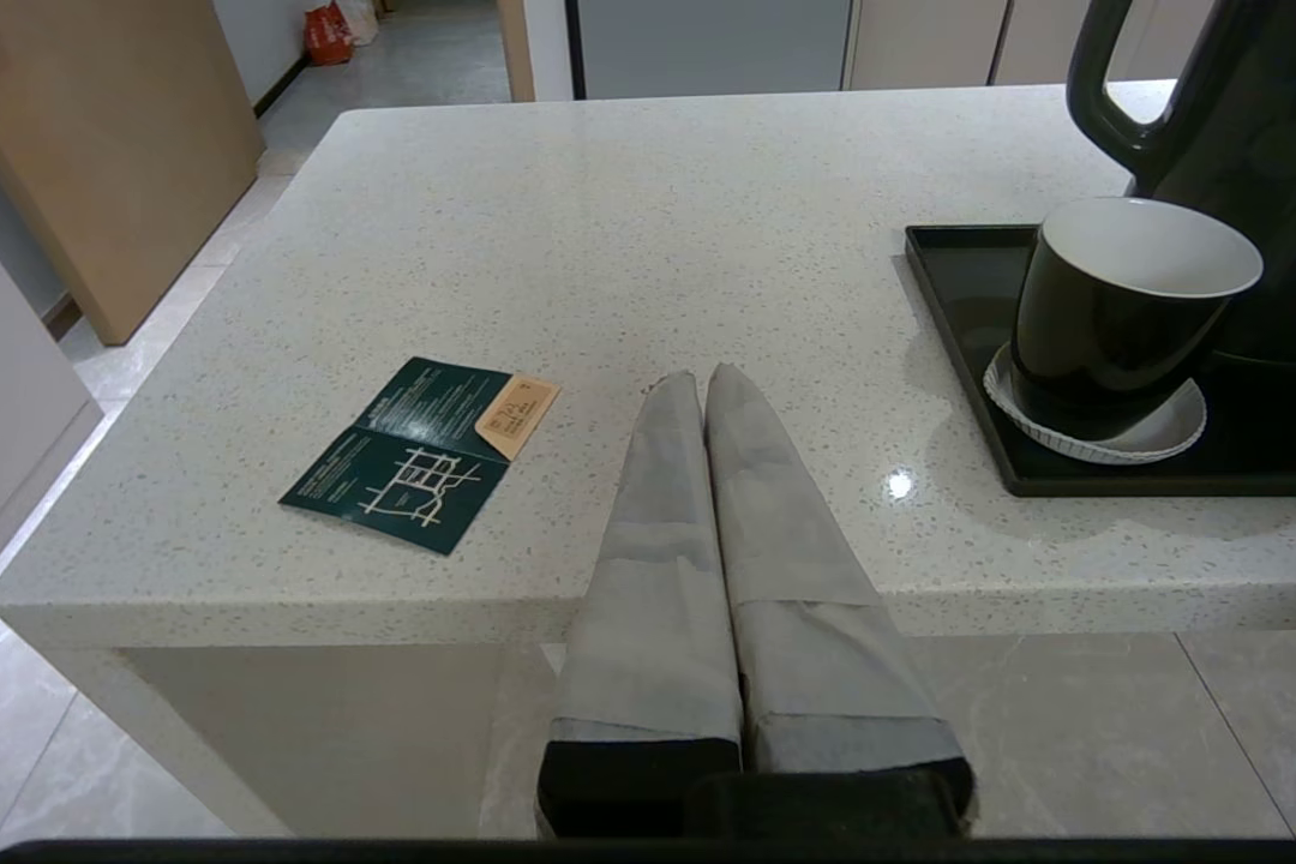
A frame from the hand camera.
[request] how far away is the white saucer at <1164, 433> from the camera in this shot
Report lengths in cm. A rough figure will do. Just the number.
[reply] 39
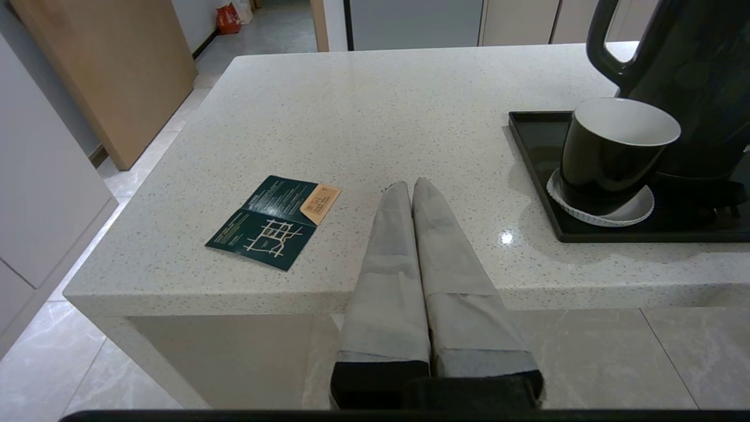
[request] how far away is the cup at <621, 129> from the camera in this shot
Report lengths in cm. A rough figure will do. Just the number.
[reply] 36
